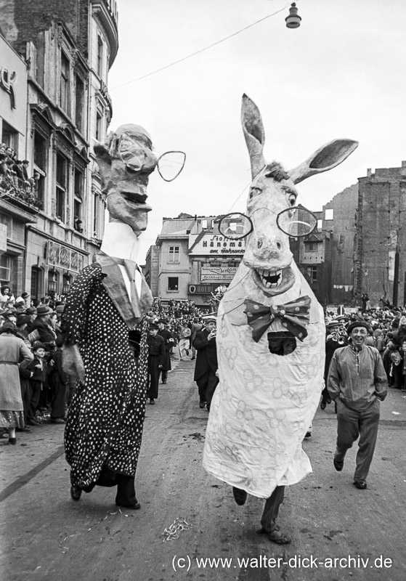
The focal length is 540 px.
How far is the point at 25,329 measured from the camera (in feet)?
30.2

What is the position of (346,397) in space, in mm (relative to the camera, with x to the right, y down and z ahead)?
(1469, 1094, 5496)

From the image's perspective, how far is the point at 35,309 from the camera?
10.8 meters

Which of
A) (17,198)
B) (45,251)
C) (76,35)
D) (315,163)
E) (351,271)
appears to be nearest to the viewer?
(315,163)

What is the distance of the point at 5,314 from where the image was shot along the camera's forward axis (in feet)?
28.2

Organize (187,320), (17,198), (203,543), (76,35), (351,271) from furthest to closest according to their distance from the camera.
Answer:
1. (351,271)
2. (187,320)
3. (76,35)
4. (17,198)
5. (203,543)

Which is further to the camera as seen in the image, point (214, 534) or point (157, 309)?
point (157, 309)

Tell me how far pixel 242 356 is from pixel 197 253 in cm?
4960

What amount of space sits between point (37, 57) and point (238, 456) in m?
20.4

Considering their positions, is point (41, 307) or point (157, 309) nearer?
point (41, 307)

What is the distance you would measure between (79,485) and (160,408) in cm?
602

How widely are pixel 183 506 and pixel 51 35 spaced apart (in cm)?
2043

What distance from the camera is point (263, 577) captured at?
3.23m

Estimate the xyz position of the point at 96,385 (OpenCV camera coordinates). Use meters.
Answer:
(-0.82, 0.73, 4.15)

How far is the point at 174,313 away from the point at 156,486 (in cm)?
2933

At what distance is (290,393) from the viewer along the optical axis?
149 inches

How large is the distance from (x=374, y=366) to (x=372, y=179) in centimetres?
4280

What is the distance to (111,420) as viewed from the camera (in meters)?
4.17

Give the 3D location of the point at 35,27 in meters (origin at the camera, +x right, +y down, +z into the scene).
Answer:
(-6.03, -9.51, 19.44)

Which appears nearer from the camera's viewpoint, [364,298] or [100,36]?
[100,36]

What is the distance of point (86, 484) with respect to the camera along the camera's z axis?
4.06 meters

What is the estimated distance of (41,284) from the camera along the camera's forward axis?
1950cm

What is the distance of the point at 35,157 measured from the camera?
20.2 metres
